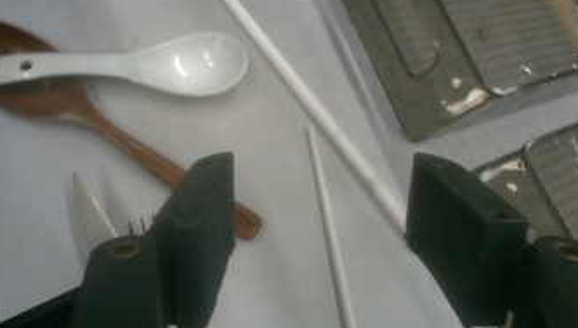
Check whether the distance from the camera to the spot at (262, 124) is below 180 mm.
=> Nope
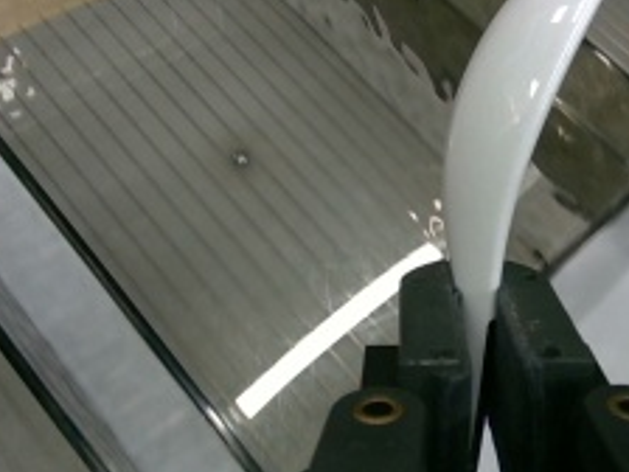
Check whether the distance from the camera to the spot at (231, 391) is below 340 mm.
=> Yep
